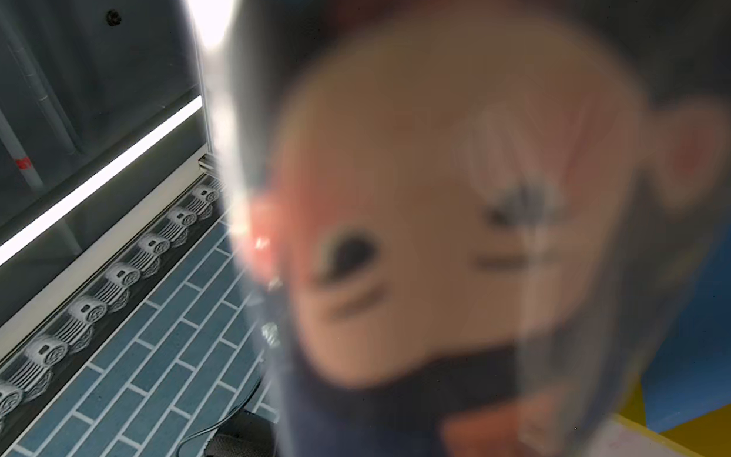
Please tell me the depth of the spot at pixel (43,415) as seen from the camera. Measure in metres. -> 0.669 m
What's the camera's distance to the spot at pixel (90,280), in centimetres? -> 80.7 cm
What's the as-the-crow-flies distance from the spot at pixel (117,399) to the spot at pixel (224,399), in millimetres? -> 163 mm
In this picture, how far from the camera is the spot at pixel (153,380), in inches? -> 28.4 in
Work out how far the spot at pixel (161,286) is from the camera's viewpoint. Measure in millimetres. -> 823 mm
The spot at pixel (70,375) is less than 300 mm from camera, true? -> no
